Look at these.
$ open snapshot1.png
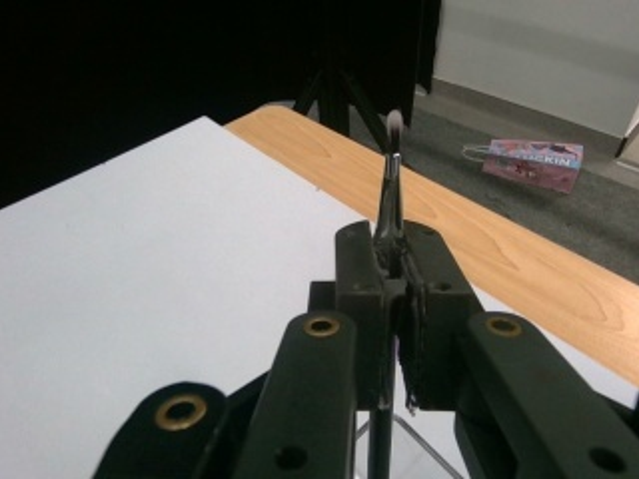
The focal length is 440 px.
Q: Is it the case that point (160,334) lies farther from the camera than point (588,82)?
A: No.
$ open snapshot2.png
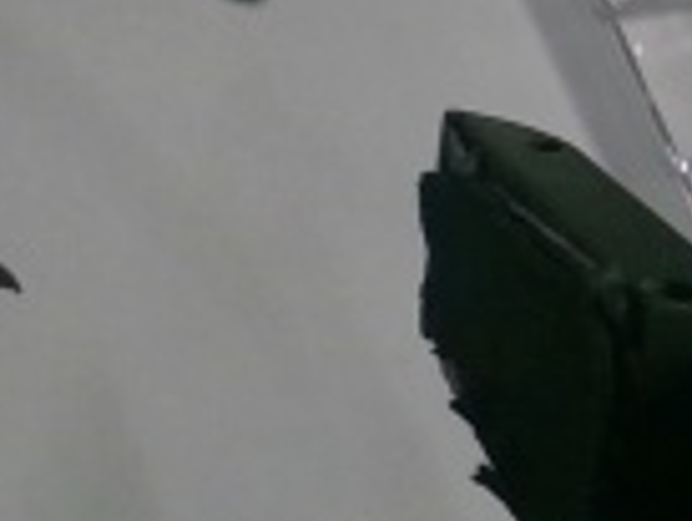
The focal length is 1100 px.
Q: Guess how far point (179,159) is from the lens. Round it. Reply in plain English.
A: I'd say 0.2 meters.
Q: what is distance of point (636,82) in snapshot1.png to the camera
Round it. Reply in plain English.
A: 1.3 meters, roughly.
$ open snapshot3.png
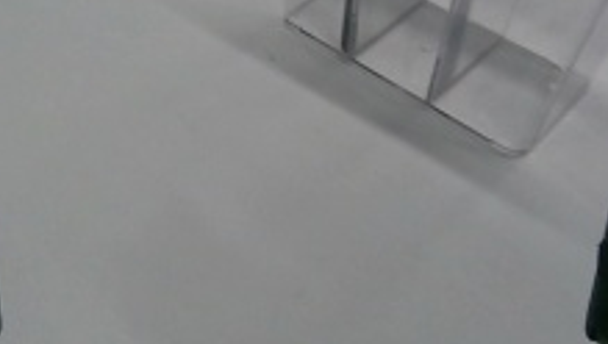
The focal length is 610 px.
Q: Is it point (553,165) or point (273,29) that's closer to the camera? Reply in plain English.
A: It's point (553,165).
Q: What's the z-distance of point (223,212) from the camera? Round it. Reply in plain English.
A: Close to 0.2 meters.
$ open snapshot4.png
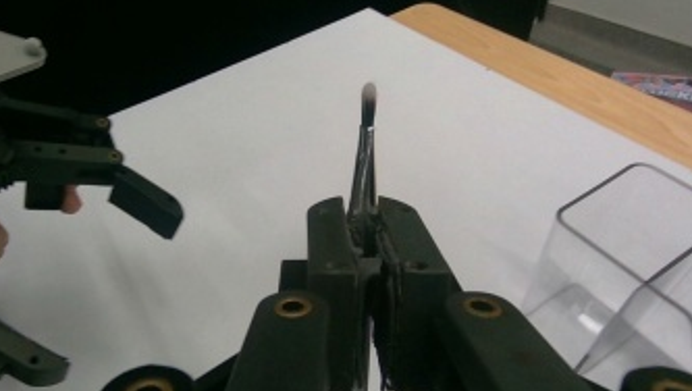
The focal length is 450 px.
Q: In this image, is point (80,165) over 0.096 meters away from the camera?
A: Yes.
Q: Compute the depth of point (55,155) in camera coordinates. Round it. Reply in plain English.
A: 0.2 meters from the camera.
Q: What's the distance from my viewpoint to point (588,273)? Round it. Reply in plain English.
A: Roughly 0.2 meters.
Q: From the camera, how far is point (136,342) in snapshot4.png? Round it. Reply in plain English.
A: 0.3 meters from the camera.
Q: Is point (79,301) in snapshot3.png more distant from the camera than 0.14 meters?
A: Yes.
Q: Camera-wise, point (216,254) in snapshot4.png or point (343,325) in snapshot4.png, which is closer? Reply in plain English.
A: Point (343,325) in snapshot4.png is closer.
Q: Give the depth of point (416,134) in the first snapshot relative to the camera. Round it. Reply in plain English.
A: 1.6 meters.
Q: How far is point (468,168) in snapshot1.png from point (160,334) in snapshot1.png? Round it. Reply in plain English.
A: Around 1.4 meters, point to point.
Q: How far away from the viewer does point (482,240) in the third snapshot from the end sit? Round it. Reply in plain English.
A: Maybe 0.1 meters.
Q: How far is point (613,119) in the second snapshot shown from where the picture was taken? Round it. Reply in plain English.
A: About 0.3 meters from the camera.
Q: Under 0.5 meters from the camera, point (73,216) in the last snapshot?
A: Yes.
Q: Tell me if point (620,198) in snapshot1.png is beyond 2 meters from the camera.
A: No.
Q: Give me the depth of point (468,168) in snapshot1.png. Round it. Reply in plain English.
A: 1.5 meters from the camera.
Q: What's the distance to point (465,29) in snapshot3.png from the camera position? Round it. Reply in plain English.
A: The depth is 0.2 meters.
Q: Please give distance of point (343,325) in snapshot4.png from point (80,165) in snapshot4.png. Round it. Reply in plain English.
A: It's about 0.2 meters.
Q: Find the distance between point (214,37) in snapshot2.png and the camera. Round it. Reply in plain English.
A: Somewhere near 0.2 meters.
